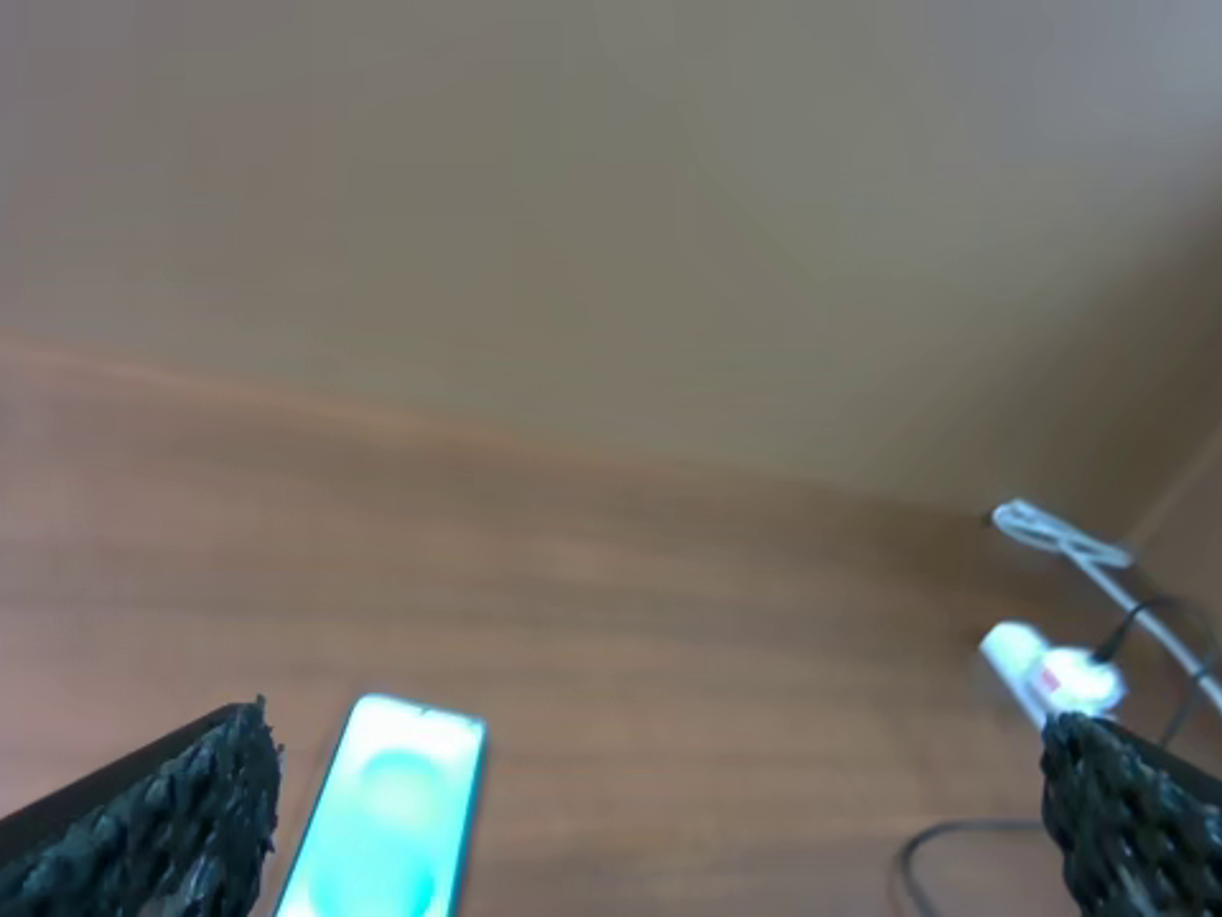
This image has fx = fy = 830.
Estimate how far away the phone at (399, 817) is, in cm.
37.8
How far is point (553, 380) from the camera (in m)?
0.677
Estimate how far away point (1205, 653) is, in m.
0.890
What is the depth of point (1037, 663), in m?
0.669
